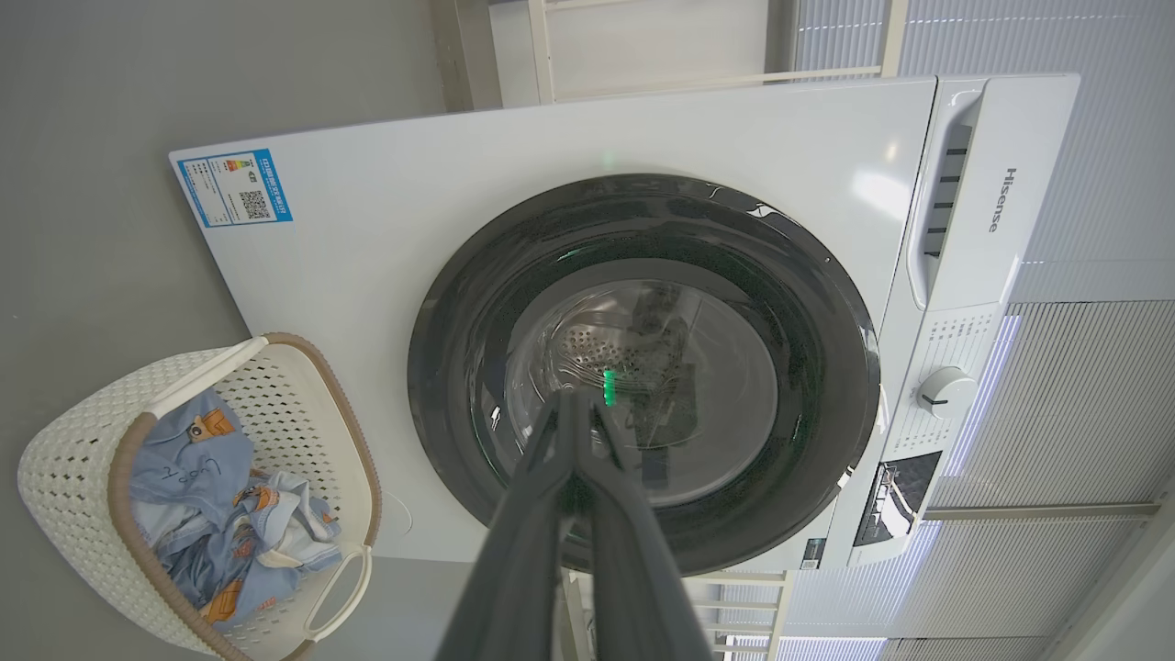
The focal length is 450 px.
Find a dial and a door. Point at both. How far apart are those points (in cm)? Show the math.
Dial: at (946, 392), depth ≈ 44.0 cm
Door: at (459, 385), depth ≈ 46.0 cm
Gap across the image ≈ 48.6 cm
Depth gap = 46.0 - 44.0 = 2.0 cm
Distance = √(gap across the image² + depth gap²) = √(48.6² + 2.0²) = 48.6 cm
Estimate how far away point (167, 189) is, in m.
0.418
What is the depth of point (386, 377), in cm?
49.9
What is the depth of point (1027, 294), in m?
1.121
